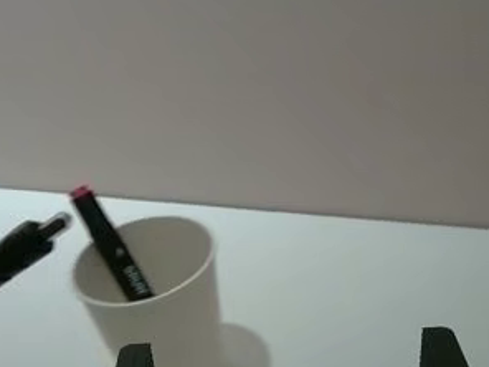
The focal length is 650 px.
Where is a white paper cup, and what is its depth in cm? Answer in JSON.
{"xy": [157, 309], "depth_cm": 35.6}
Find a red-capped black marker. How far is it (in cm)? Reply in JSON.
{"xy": [111, 243], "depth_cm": 39.8}
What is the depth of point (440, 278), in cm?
49.8
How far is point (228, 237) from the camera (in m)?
0.59
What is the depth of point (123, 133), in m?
0.63
